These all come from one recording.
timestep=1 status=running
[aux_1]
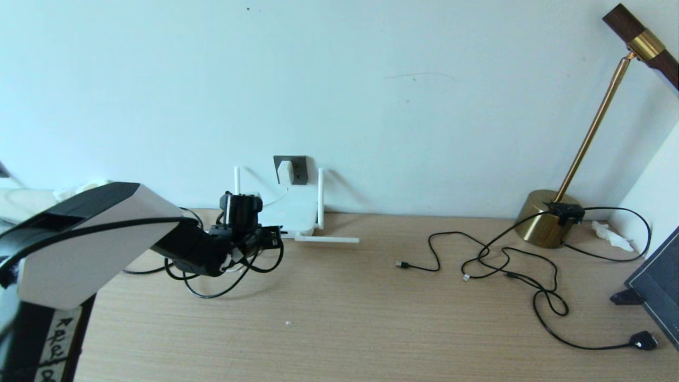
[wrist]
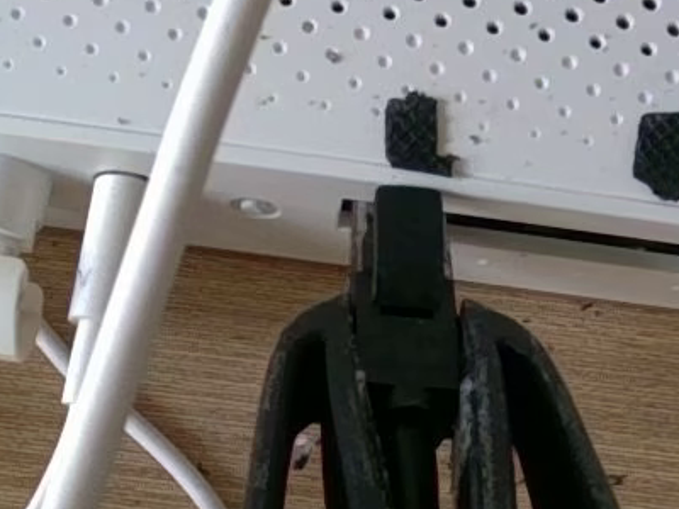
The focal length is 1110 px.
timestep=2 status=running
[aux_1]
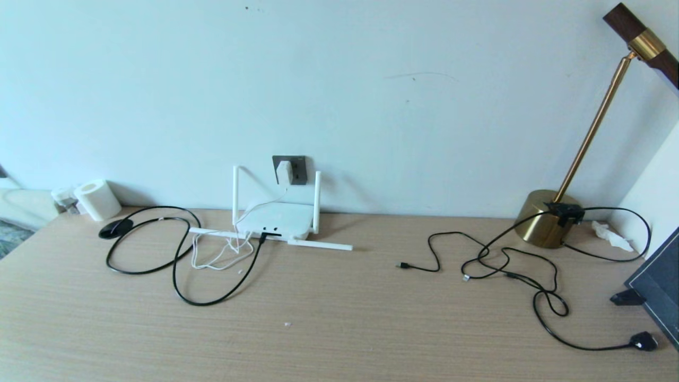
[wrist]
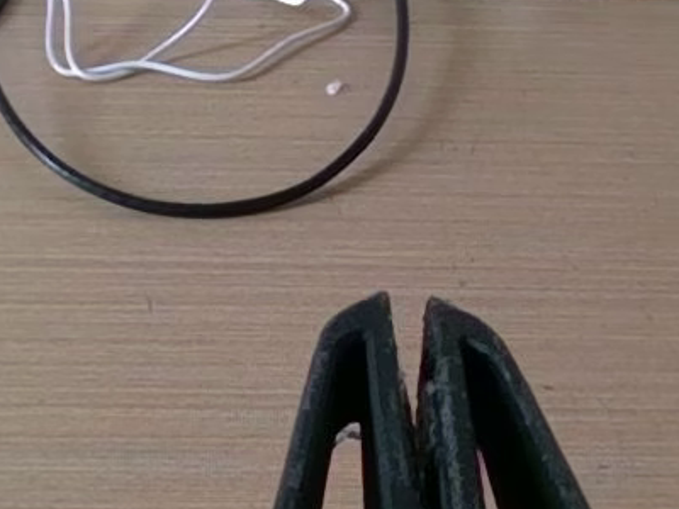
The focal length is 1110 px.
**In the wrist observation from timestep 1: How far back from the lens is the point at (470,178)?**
Its depth is about 14.4 centimetres.

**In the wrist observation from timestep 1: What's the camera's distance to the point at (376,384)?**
Somewhere near 11.2 centimetres.

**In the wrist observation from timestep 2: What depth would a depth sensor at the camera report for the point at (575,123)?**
Maybe 49.0 centimetres.

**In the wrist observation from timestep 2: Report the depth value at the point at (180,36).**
Somewhere near 52.5 centimetres.

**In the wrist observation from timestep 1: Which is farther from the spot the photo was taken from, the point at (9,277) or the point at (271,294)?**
The point at (271,294) is farther.

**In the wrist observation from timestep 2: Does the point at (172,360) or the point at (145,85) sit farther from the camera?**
That would be the point at (145,85).

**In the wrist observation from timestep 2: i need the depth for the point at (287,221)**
Approximately 42.9 centimetres.

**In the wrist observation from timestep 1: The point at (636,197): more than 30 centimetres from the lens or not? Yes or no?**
no

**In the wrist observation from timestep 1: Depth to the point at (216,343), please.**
Roughly 17.4 centimetres.

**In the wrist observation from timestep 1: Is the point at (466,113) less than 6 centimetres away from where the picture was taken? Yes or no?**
no

